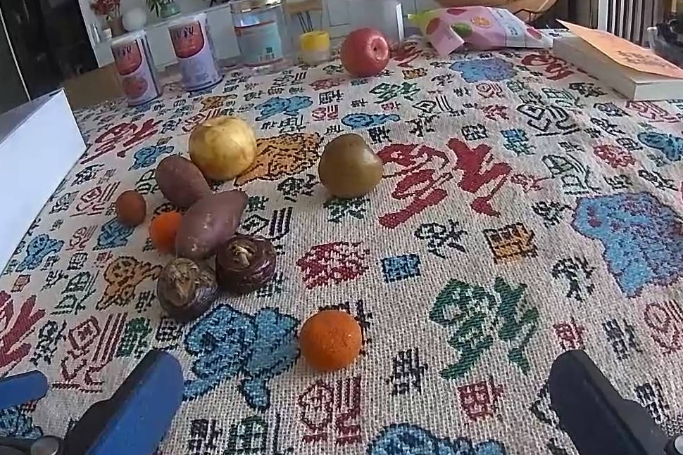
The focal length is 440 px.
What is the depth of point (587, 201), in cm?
30.1
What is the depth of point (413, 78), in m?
0.548
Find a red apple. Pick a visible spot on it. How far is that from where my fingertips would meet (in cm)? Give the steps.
Where the fingertips would meet: pixel (367, 348), depth ~ 12.9 cm
Red apple: pixel (365, 50), depth ~ 53.6 cm
Forward = object depth - fingertip depth = 53.6 - 12.9 = 40.7 cm
Right of the fingertips ~ 0.1 cm
Down from the fingertips ~ -27.0 cm
Straight-line distance = sqrt(forward**2 + right**2 + down**2) = sqrt(40.7**2 + 0.1**2 + (-27.0)**2) = 48.8 cm
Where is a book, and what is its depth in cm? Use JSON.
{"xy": [632, 65], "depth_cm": 43.5}
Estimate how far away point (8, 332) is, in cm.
26.4
